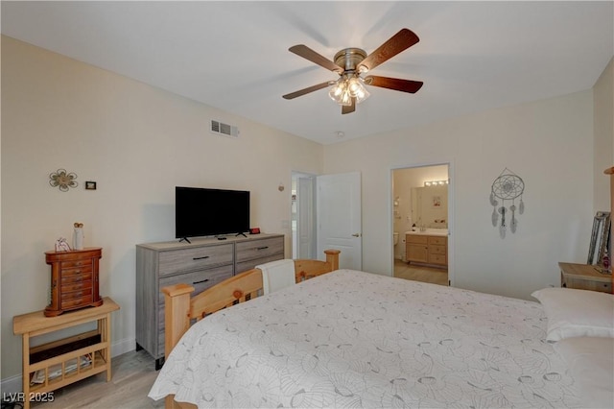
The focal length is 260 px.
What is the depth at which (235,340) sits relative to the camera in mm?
1213

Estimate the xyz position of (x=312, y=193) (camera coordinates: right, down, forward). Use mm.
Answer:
(104, -218, 5184)

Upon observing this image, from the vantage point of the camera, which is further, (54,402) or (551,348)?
(54,402)

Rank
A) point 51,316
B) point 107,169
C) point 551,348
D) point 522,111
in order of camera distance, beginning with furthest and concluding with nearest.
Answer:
point 522,111 > point 107,169 > point 51,316 > point 551,348

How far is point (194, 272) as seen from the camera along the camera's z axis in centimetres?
250

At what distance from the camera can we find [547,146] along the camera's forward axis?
3.04 meters

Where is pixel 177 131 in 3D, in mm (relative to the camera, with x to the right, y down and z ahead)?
(-1446, -816, 2920)

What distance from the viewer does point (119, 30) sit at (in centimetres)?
185

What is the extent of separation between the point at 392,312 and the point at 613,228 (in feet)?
5.52

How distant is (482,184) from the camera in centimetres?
343

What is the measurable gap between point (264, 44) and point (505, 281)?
376cm

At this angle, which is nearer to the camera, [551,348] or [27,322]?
[551,348]

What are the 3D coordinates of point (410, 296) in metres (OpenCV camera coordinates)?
(0.71, 0.63, 1.82)

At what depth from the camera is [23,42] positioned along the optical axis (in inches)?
78.7

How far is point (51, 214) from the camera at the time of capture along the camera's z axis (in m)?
2.13

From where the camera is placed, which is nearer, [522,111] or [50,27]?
[50,27]

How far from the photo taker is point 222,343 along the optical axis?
122 cm

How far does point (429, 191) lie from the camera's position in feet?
21.9

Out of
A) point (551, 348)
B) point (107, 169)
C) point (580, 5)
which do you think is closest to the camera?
point (551, 348)

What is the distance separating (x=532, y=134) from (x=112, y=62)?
446 cm

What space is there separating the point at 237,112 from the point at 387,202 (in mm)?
2624

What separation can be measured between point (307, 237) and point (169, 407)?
393 cm

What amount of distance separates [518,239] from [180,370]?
3.74 meters
